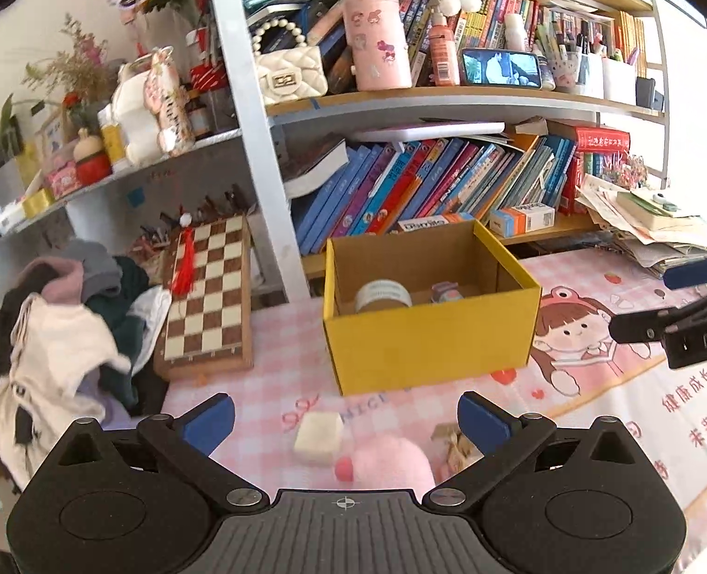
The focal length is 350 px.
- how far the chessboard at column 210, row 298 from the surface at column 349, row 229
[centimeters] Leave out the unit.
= 29.2
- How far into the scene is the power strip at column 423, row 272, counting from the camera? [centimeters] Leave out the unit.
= not in this picture
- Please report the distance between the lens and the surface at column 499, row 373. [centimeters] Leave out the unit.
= 39.6
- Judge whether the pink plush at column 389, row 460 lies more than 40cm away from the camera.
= no
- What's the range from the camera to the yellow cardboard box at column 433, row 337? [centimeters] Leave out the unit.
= 36.1
